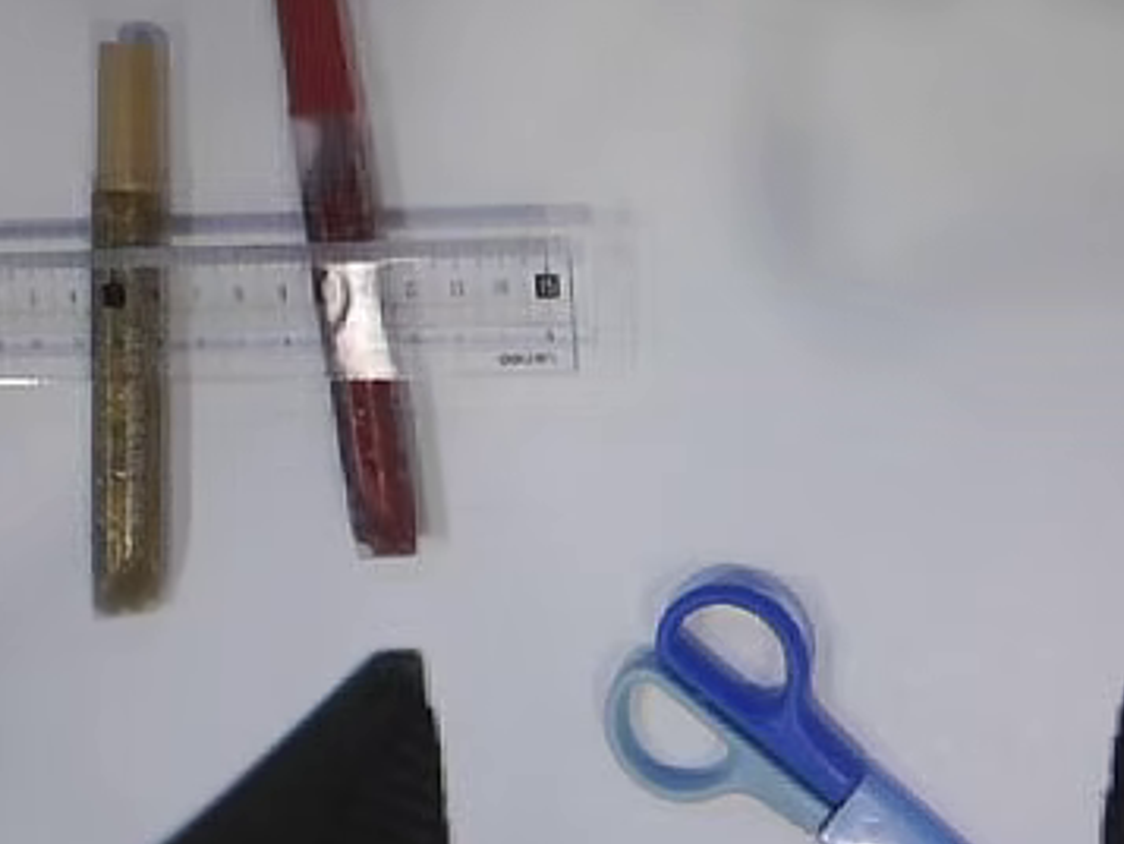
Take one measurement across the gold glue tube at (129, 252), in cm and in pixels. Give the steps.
True size ≈ 13.3 cm
Edge pixels: (127, 609), (131, 26)
Apparent size = √((131 − 127)² + (609 − 26)²) = 583 px
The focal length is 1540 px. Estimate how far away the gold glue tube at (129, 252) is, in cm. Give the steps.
Distance = focal length × true size / apparent size = 1540 × 13.3 / 583 = 35.1 cm
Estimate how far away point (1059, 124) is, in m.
0.31
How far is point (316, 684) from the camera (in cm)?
36.2
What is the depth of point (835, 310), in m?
0.33
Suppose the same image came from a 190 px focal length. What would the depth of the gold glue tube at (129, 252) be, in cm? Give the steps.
Distance = focal length × true size / apparent size = 190 × 13.3 / 583 = 4.3 cm
